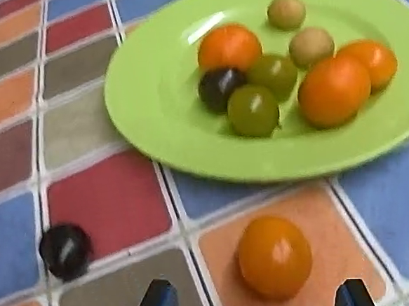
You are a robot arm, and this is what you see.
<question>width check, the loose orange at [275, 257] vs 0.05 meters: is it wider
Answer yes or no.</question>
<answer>No.</answer>
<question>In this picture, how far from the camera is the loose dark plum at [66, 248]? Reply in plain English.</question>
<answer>Depth: 0.184 meters.</answer>
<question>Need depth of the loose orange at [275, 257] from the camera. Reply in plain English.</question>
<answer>0.166 meters from the camera.</answer>
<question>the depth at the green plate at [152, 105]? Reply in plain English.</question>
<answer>It's about 0.250 meters away.</answer>
